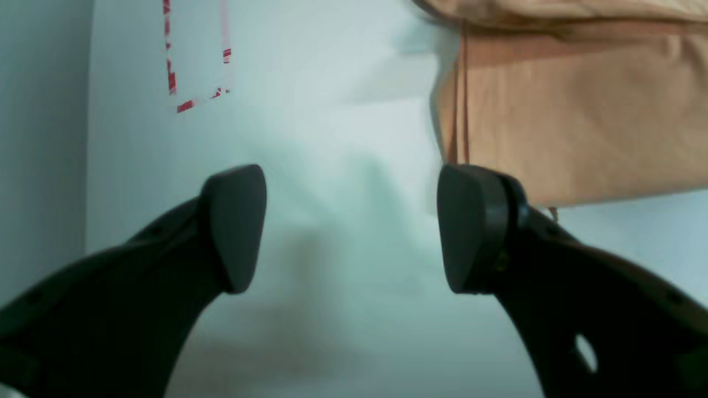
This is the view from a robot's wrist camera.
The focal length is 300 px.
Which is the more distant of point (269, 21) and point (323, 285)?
Point (269, 21)
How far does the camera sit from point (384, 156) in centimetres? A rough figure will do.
21 cm
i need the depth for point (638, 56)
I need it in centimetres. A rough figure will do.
16 cm
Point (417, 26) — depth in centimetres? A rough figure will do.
21 cm
